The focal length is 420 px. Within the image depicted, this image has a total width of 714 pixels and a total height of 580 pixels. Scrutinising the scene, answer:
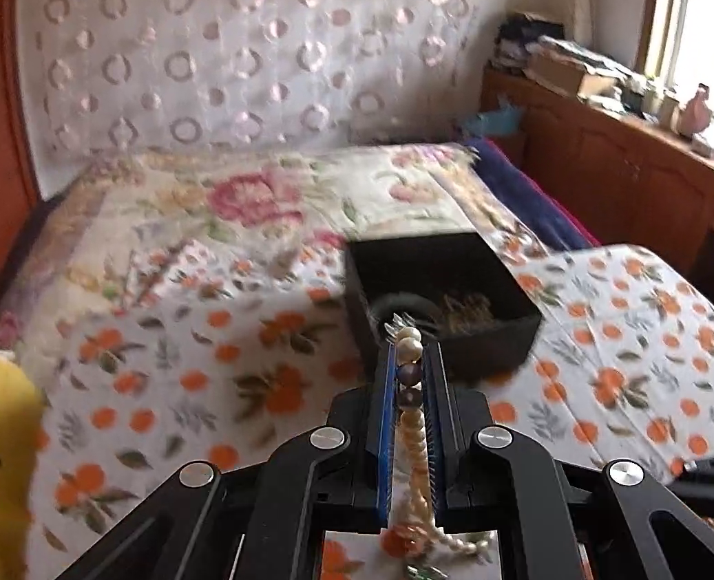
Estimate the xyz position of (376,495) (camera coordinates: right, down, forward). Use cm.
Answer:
(0.3, 3.7, 7.1)

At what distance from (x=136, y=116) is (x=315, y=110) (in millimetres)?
913

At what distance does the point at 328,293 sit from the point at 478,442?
0.324 metres

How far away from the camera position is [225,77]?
1765 mm

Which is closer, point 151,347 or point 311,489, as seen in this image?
point 311,489

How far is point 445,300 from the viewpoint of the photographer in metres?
0.374

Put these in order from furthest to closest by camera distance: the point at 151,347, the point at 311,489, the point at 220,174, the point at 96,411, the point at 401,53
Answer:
1. the point at 401,53
2. the point at 220,174
3. the point at 151,347
4. the point at 96,411
5. the point at 311,489

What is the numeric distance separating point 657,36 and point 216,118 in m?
2.189

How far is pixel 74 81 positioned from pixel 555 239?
214.9 centimetres

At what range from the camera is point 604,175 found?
1.442 meters

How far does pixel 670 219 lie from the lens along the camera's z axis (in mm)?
1171

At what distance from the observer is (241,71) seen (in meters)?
1.770

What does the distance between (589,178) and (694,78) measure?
0.786 meters

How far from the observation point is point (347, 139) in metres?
2.130

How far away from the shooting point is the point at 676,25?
49.92 inches

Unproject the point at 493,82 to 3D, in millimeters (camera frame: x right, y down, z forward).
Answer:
(719, -1119, 2002)

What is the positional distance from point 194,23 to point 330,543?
6.693ft

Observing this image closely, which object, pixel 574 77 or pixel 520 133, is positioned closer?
pixel 574 77

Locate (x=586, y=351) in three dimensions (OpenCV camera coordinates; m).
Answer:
(0.201, 0.059, 0.336)

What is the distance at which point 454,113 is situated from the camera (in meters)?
2.132

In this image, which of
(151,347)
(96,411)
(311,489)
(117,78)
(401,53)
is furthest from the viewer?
(401,53)

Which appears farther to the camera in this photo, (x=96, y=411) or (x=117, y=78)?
(x=117, y=78)

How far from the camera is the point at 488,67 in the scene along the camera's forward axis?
202.1 cm
